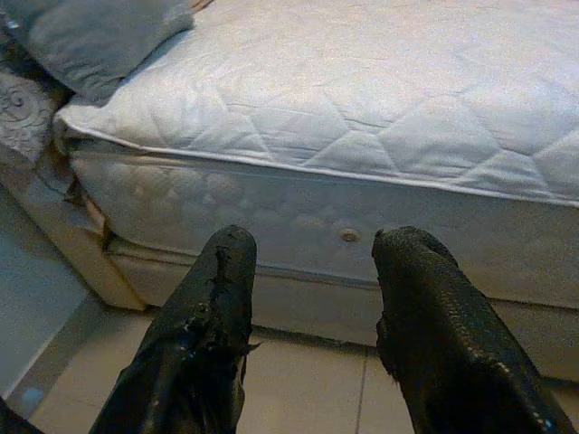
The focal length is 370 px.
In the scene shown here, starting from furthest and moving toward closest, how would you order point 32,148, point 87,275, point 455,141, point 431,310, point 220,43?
point 87,275, point 220,43, point 32,148, point 455,141, point 431,310

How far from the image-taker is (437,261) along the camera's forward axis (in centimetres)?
7.6

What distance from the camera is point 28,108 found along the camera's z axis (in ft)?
2.01

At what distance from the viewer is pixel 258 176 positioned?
571 millimetres

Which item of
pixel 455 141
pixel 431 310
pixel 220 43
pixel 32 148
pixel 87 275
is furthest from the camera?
pixel 87 275

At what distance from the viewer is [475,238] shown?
0.54 metres

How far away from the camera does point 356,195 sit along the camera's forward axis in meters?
0.54

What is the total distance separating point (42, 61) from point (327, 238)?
54.6 cm

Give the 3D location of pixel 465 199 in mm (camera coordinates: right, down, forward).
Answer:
(238, -20, 495)

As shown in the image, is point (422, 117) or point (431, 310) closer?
point (431, 310)

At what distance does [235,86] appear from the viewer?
0.60m

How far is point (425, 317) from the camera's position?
6.9 centimetres

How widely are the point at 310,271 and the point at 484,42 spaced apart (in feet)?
1.59

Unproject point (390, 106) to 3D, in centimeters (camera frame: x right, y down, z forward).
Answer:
(14.1, -15.0, 50.9)

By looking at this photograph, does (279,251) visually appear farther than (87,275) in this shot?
No

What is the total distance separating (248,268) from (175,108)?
22.68 inches

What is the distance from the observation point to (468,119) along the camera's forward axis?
47.6 centimetres

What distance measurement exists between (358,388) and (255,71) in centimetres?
68.0

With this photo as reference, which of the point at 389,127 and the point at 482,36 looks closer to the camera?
the point at 389,127

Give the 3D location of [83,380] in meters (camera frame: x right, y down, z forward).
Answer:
(-0.505, 0.409, 0.905)

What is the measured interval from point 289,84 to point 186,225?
32.2 centimetres

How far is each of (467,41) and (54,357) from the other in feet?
3.72

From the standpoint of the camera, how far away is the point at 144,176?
0.65 m
